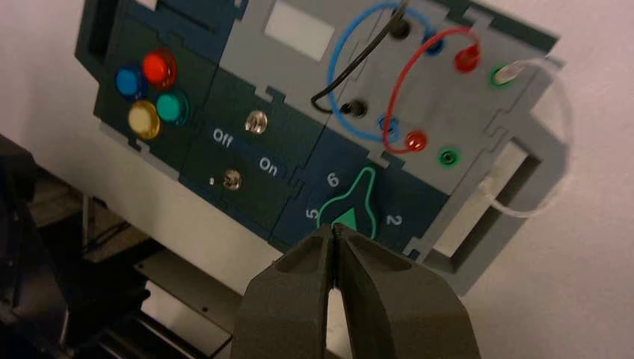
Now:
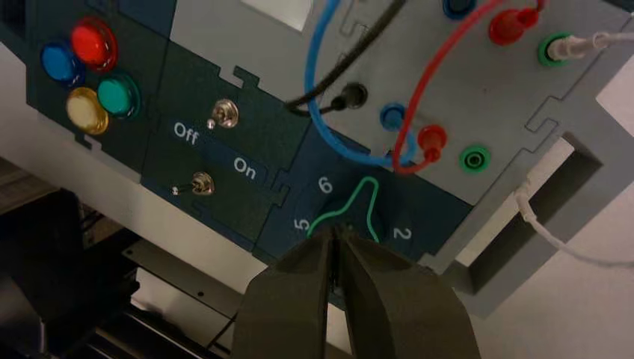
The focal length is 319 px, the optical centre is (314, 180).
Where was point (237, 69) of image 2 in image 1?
[269, 88]
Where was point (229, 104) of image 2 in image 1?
[260, 114]
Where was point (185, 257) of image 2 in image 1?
[199, 263]
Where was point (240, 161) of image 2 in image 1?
[265, 160]
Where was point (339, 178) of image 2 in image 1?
[345, 173]
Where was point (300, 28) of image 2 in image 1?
[319, 58]
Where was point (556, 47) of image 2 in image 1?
[500, 73]
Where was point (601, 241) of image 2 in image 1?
[565, 245]
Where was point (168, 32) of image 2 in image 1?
[218, 61]
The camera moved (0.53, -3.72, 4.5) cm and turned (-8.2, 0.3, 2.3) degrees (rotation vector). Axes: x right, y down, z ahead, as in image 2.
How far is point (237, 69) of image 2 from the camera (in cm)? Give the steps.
In image 1: (269, 88)
Lens distortion: small
Corrected for the turn = (269, 88) rotated by (8.2, -0.3, -2.3) degrees = (260, 38)
Shift in y = 38 − 69 = -31 px
Pixels from centre = 38 − 180 = -142 px
Depth = (focal length × move down − pixels from centre × move ahead) / shift = (319 × (-3.72) − (-142) × 4.5) / (-31) = (-1186.68 − (-639)) / (-31) = -547.68 / (-31) = 17.7 cm
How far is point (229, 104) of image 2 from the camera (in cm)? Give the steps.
In image 1: (260, 114)
Lens distortion: small
Corrected for the turn = (260, 114) rotated by (8.2, -0.3, -2.3) degrees = (252, 67)
Shift in y = 67 − 104 = -37 px
Pixels from centre = 67 − 180 = -113 px
Depth = (focal length × move down − pixels from centre × move ahead) / shift = (319 × (-3.72) − (-113) × 4.5) / (-37) = (-1186.68 − (-508.5)) / (-37) = -678.18 / (-37) = 18.3 cm
